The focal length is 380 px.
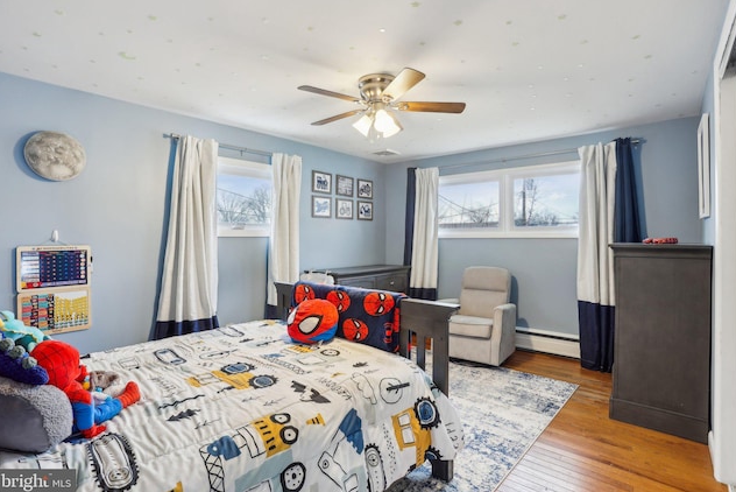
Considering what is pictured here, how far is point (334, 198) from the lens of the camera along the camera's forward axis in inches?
188

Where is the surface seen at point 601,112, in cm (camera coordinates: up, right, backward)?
(114, 200, -329)

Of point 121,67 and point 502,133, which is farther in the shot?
point 502,133

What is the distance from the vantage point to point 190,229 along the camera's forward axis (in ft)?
10.8

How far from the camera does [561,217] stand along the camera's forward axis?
4.20 meters

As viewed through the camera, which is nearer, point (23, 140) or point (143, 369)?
point (143, 369)

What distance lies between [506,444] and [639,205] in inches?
106

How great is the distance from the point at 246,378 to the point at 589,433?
228cm

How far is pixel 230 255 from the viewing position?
3746mm

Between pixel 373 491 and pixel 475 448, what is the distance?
1.03m

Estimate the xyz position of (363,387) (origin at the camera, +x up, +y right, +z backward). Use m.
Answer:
(-0.63, -0.02, -1.70)

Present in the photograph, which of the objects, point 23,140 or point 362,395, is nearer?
point 362,395

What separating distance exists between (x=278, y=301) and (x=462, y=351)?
6.49ft

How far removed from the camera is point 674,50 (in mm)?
2209

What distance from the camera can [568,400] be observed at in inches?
120

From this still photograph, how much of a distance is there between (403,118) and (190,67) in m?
1.78

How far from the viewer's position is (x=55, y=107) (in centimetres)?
272

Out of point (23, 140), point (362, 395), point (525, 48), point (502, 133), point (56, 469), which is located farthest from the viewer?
point (502, 133)

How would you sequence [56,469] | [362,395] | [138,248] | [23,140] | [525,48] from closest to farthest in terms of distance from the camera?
[56,469] < [362,395] < [525,48] < [23,140] < [138,248]

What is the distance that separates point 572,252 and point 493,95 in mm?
2102

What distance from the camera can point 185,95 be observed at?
9.58 ft

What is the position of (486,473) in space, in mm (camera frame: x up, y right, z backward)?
(-1250, 649, -2104)

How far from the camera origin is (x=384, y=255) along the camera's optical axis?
18.6 ft
